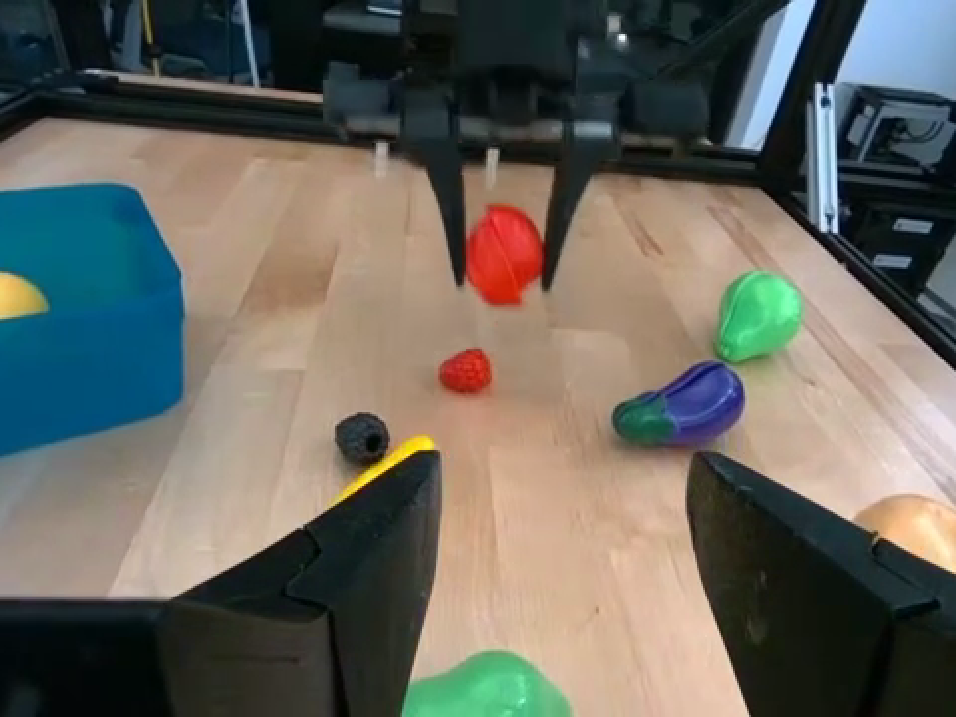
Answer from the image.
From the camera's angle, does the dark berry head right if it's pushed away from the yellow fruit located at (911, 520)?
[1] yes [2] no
[2]
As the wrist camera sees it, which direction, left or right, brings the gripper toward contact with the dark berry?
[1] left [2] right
[1]
